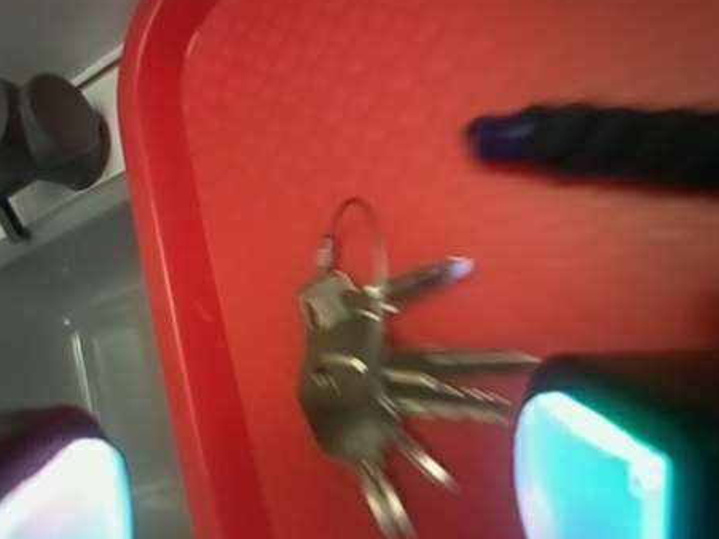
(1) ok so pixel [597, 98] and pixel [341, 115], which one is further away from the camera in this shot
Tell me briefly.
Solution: Comparing pixel [597, 98] with pixel [341, 115], the object at greater depth is pixel [341, 115].
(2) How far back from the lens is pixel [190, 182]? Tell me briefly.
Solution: Pixel [190, 182] sits 7.1 inches from the camera.
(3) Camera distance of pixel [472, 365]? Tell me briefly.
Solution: The camera sees pixel [472, 365] at a depth of 5.4 inches.
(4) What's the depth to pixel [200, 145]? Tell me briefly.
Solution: Pixel [200, 145] appears at a camera distance of 7.1 inches.
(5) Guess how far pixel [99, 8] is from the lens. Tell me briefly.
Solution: Along the camera's viewing axis, pixel [99, 8] is 7.5 inches out.
